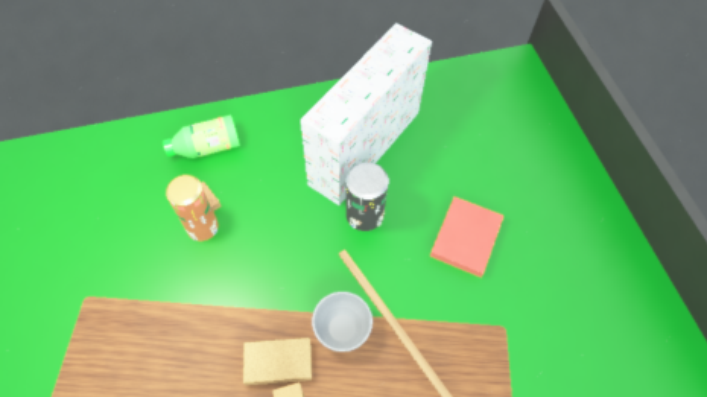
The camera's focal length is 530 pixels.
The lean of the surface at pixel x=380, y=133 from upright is 0 degrees.
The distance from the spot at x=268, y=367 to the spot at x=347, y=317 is 14 centimeters.
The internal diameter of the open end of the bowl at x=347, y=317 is 8 centimeters.
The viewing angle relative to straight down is 30 degrees.
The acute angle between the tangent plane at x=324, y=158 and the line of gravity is 0 degrees.
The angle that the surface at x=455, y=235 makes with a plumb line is 90 degrees.
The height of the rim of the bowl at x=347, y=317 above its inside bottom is 4 centimeters.
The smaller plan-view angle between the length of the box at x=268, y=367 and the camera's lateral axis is 5 degrees.
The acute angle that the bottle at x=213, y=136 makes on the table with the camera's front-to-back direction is 69 degrees.
